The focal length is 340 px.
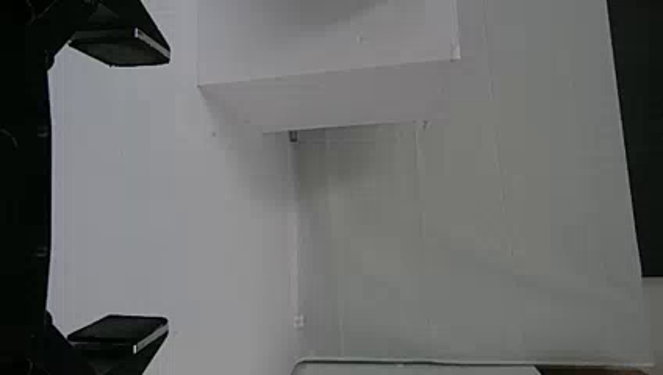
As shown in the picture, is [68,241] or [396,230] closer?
[68,241]

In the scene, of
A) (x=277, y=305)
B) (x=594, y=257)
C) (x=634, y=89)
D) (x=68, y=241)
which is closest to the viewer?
(x=68, y=241)

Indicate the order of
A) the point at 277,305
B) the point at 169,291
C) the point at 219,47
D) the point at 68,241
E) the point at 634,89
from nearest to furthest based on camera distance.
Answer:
the point at 68,241 → the point at 169,291 → the point at 219,47 → the point at 277,305 → the point at 634,89

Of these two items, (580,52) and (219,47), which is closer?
(219,47)

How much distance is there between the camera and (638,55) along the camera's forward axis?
3.294ft

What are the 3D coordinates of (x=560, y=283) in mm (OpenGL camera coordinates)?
(628, -257, -923)

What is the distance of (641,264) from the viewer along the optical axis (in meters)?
0.95

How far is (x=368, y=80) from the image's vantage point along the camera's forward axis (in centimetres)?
52.8

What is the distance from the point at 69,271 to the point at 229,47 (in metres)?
0.38

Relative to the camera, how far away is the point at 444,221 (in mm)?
976

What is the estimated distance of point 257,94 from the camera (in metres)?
0.57

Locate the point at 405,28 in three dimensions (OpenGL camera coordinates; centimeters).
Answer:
(10.4, 23.2, -48.1)

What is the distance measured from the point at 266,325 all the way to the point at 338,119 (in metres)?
0.48

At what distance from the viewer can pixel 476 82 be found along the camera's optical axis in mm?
1010

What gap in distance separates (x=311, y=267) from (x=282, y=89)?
1.992ft

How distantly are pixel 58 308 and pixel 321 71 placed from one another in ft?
1.34

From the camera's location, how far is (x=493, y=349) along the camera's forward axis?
92.8 cm

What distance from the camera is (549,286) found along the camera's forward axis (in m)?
0.93

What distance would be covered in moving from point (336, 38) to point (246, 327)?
0.54 m

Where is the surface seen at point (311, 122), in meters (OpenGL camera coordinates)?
(-0.046, 0.148, -0.735)

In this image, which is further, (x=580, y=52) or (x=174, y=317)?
(x=580, y=52)

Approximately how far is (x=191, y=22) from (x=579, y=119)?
1.04 metres

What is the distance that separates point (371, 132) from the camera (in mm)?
1031
